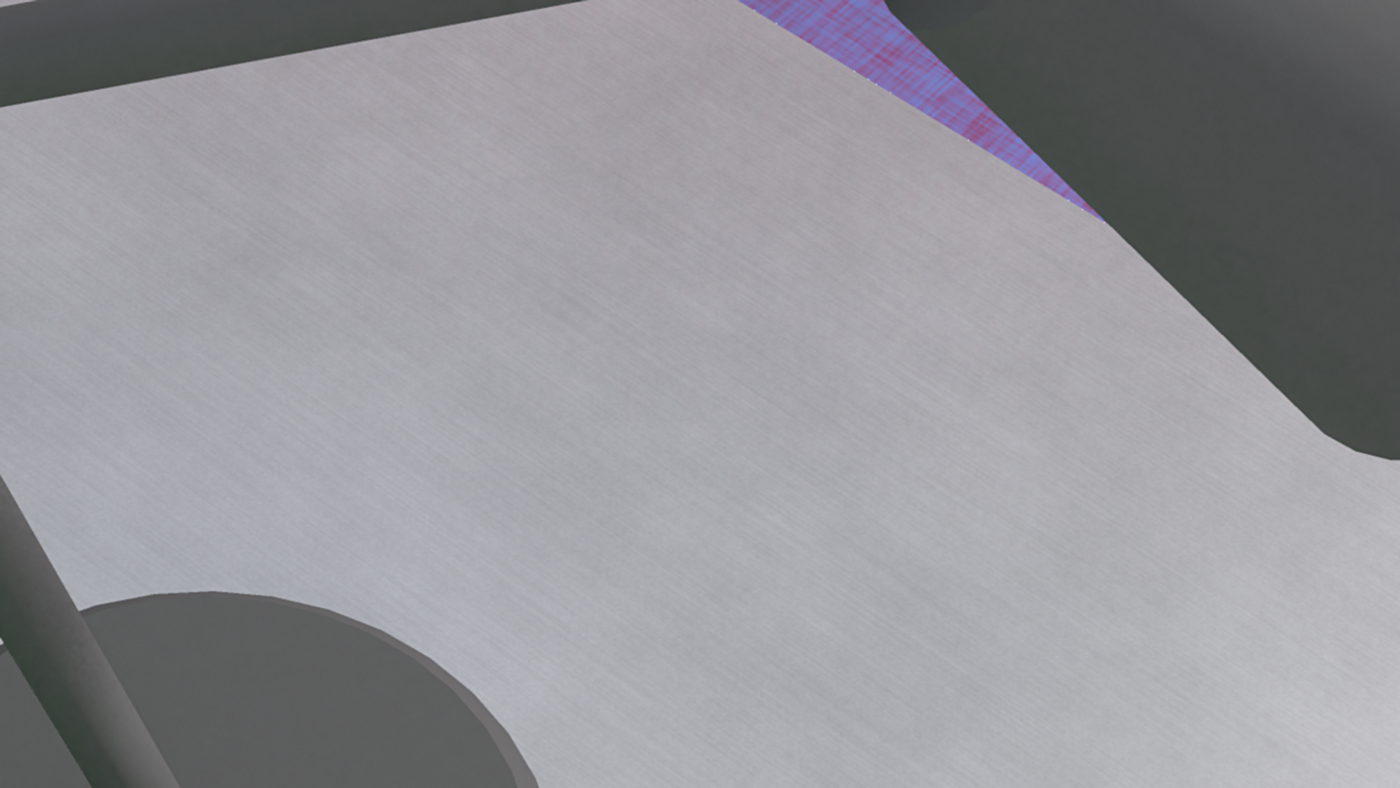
> Which one's further back, the spot at pixel (1214,744) or the spot at pixel (1017,48)? Return JSON.
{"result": "spot at pixel (1214,744)"}
> Give me the range from the camera to the spot at pixel (561,522). (in m) Return JSON.
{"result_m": 0.616}
> Guess how far the spot at pixel (1283,143) is from the lens. (in m) Return JSON.
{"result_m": 0.386}
